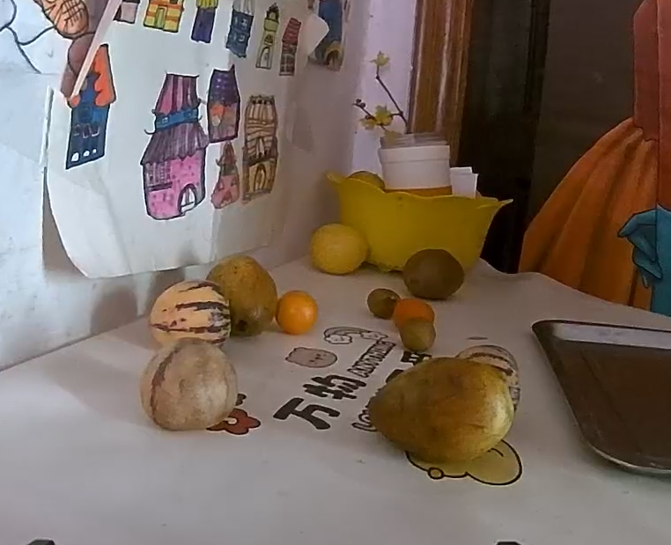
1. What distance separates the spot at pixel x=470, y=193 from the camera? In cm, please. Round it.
79 cm.
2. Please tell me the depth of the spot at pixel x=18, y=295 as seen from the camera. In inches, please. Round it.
14 in.
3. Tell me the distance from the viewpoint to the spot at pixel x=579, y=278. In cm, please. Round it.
104 cm.
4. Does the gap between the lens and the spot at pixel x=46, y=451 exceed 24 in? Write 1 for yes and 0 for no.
0
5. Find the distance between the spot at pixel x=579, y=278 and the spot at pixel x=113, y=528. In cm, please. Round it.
96 cm.
